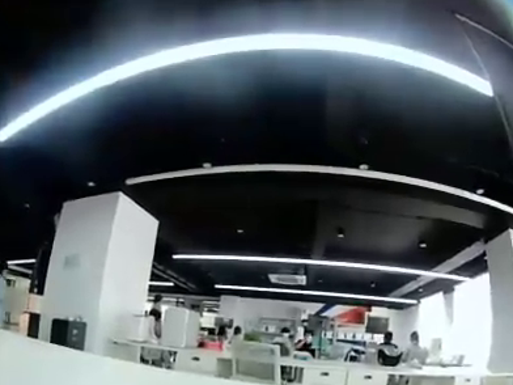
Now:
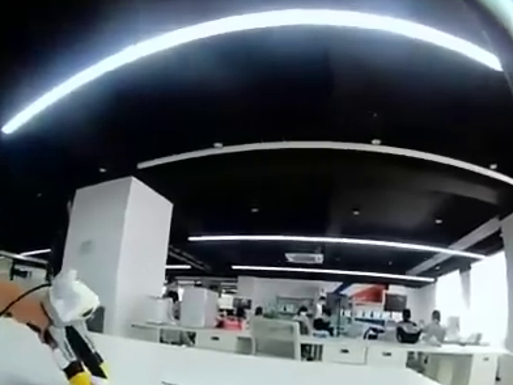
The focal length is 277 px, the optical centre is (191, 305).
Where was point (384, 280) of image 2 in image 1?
[366, 302]
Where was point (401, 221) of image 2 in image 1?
[385, 245]
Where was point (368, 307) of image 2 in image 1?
[350, 328]
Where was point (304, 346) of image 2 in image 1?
[284, 368]
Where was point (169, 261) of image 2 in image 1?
[153, 277]
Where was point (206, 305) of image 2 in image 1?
[187, 324]
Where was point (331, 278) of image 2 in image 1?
[314, 299]
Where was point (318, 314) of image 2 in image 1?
[300, 336]
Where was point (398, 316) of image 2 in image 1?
[380, 338]
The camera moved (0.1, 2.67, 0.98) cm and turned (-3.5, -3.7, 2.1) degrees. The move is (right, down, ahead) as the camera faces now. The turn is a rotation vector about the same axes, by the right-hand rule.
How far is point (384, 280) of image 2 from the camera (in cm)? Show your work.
In image 1: (366, 302)
Lens distortion: too large to triangulate
Depth: about 498.3 cm
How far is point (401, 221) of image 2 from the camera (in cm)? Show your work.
In image 1: (385, 245)
Lens distortion: too large to triangulate
Depth: about 341.8 cm
